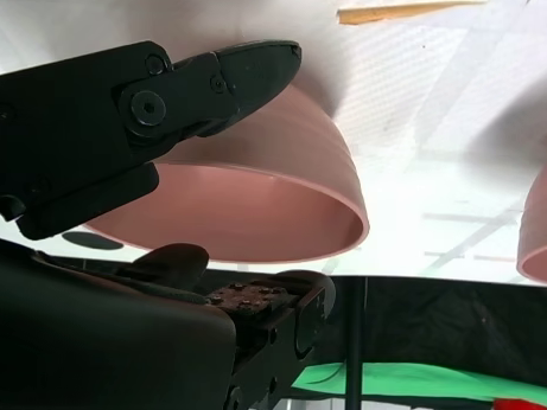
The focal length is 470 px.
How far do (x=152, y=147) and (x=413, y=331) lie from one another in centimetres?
75.5

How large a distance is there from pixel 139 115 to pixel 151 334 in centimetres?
4.1

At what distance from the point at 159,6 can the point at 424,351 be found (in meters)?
0.728

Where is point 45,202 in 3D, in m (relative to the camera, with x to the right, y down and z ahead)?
(-0.039, -0.001, 0.079)

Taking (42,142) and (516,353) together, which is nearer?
(42,142)

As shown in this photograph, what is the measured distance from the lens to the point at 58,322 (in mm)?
61

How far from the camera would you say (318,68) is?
0.190 meters

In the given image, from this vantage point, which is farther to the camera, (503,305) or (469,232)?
(503,305)

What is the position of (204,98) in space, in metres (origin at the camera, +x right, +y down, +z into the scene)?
(-0.015, -0.023, 0.099)

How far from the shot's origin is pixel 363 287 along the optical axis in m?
0.784

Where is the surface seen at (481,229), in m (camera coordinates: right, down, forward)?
(0.157, 0.018, 0.362)

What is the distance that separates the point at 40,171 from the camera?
0.250 ft

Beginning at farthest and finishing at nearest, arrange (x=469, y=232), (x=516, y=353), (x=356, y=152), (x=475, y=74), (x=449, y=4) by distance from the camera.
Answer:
(x=516, y=353) > (x=469, y=232) > (x=356, y=152) > (x=475, y=74) > (x=449, y=4)

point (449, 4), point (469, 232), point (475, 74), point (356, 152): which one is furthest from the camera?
point (469, 232)

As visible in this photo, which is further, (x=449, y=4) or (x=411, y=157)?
(x=411, y=157)

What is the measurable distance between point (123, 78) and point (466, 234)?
346 mm

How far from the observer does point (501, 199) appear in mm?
306

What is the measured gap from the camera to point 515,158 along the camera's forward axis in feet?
0.826

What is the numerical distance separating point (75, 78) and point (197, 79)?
0.087ft

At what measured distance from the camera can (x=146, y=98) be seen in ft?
0.289

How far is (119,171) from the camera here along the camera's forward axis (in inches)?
3.46

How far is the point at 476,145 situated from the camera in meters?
0.241
